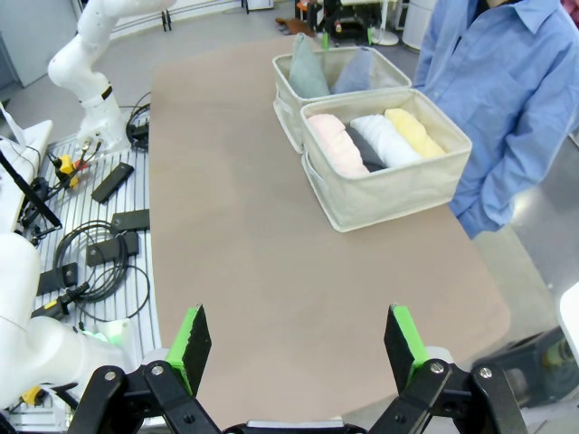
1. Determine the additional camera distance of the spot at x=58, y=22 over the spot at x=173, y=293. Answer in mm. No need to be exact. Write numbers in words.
Two thousand two hundred sixty-seven millimetres.
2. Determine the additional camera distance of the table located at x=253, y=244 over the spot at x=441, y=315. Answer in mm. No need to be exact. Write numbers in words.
Ninety-one millimetres.
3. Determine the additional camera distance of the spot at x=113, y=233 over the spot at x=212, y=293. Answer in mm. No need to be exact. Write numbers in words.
Two hundred twenty-eight millimetres.
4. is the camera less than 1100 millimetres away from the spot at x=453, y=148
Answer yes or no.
Yes.
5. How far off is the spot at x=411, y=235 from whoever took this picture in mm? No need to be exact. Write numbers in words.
Five hundred ninety-eight millimetres.
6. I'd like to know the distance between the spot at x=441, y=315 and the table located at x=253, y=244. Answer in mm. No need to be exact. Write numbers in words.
Three hundred fifty-five millimetres.
